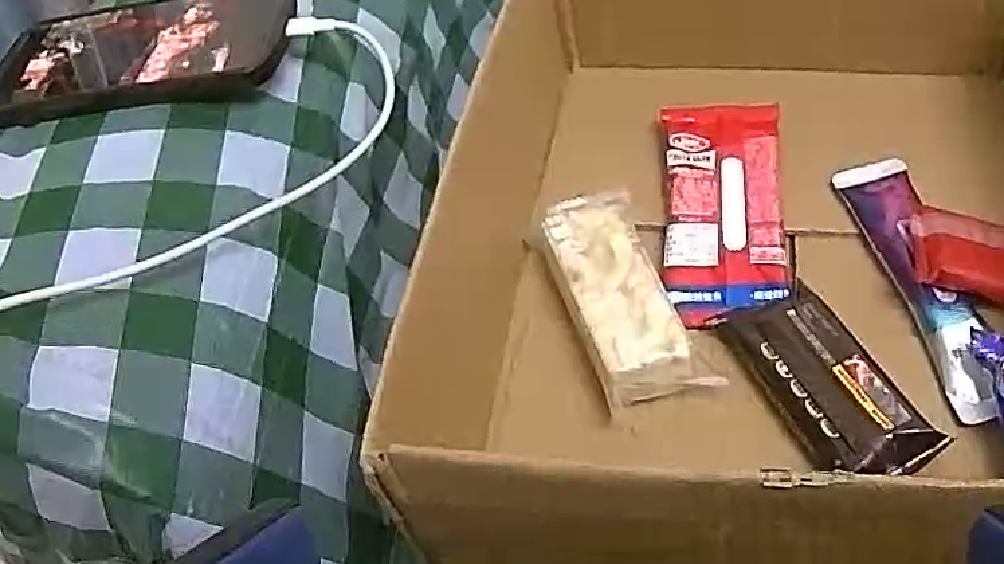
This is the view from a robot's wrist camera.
Viewing this photo on a small screen that starts at the top and scrolls down, which of the dark bar at <834, 384> or the red wafer pack at <721, 210> comes into view first? the red wafer pack
Which half of the frame is the better place to drop a tool that must not touch the part of the cardboard box at <787, 540>, left or right? left
